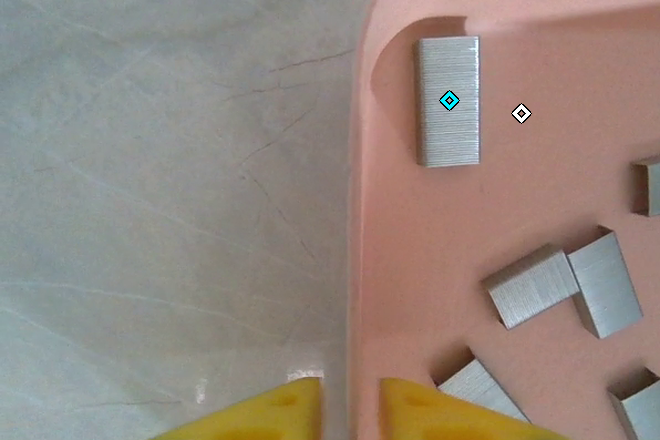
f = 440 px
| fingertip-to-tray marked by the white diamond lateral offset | 3.8 cm to the right. |
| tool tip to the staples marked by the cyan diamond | 6.7 cm. |
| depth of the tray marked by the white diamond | 9.6 cm. |
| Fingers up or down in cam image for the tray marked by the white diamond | Up. |
